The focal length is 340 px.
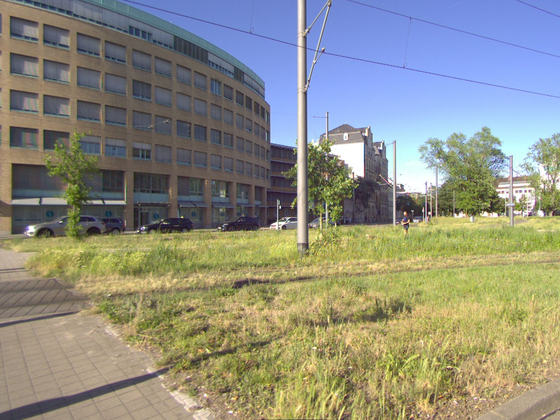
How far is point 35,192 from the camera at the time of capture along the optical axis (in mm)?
37252

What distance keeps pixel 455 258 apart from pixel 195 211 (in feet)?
137

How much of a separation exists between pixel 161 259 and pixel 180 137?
1560 inches

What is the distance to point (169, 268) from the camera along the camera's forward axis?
28.3 feet

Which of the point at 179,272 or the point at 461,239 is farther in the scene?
the point at 461,239

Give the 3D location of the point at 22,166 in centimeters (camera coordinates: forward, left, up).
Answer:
(3671, 2603, 425)

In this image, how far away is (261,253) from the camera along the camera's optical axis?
38.2 feet

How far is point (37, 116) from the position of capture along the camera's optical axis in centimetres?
3679

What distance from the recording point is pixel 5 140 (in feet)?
117

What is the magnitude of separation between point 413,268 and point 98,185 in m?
39.9

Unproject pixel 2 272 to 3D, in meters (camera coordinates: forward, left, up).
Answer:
(8.26, 6.31, -1.38)

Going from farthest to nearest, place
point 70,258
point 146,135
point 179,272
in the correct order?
point 146,135 > point 70,258 > point 179,272

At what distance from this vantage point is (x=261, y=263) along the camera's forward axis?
32.1 feet

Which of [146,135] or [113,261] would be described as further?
[146,135]

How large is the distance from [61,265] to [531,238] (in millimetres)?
17409

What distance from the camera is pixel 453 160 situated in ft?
249

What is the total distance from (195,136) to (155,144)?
5854 mm

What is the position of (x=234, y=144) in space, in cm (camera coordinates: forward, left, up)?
(5455, 706, 984)

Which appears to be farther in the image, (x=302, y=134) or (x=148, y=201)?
(x=148, y=201)

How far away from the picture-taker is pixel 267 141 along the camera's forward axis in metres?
66.3

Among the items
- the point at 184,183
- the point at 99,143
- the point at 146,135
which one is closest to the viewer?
the point at 99,143

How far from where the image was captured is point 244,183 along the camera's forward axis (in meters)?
58.1

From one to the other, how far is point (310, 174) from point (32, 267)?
1014 centimetres
